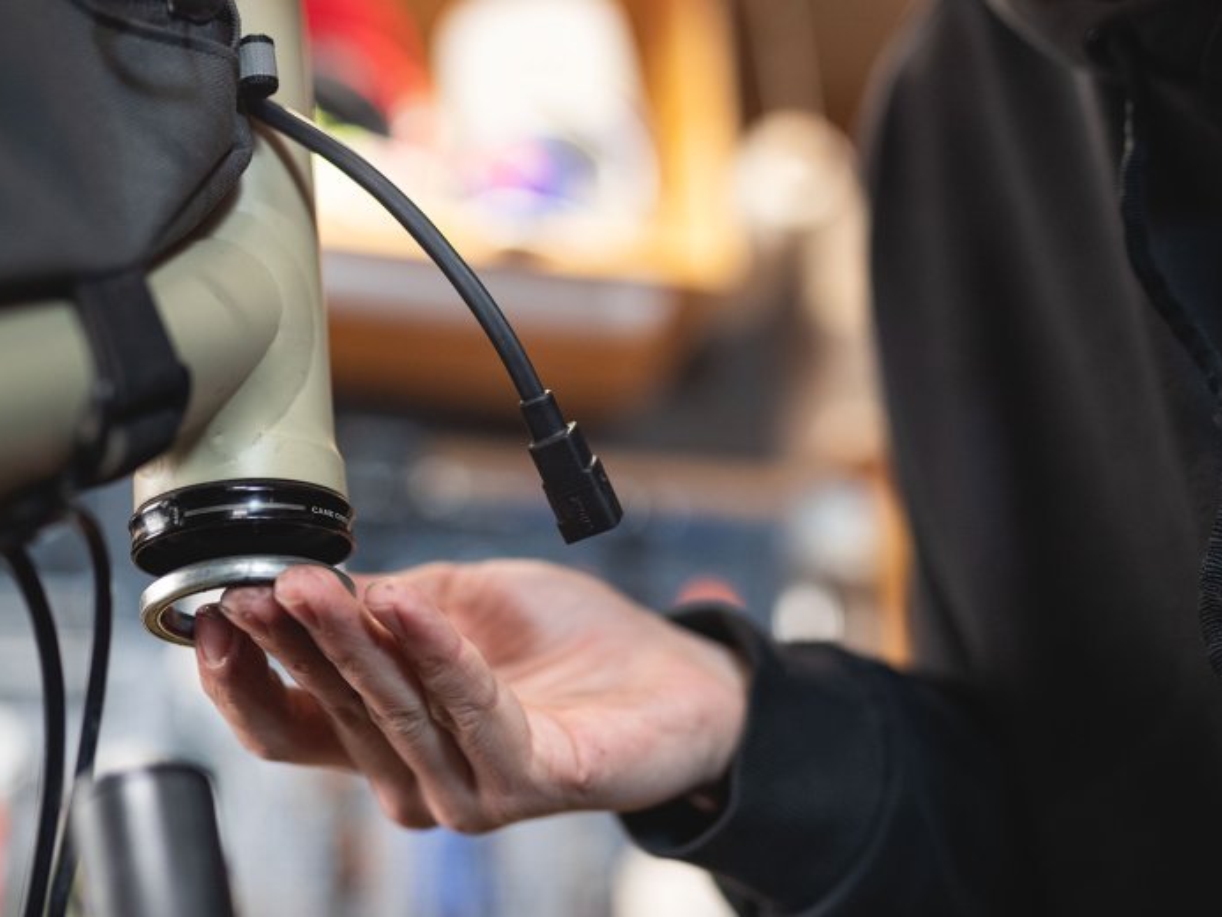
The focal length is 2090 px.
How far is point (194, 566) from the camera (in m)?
0.50
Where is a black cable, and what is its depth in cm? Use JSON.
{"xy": [536, 402], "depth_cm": 51.9}
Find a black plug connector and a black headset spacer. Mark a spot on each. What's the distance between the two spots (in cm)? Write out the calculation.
Black plug connector: at (570, 473), depth ≈ 52.2 cm
Black headset spacer: at (240, 524), depth ≈ 49.4 cm
Difference in the image plane ≈ 8.0 cm
Depth difference = 52.2 − 49.4 = 2.8 cm
Distance = √(difference in the image plane² + depth difference²) = √(8.0² + 2.8²) = 8.5 cm
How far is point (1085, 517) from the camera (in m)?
0.74
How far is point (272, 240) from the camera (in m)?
0.51
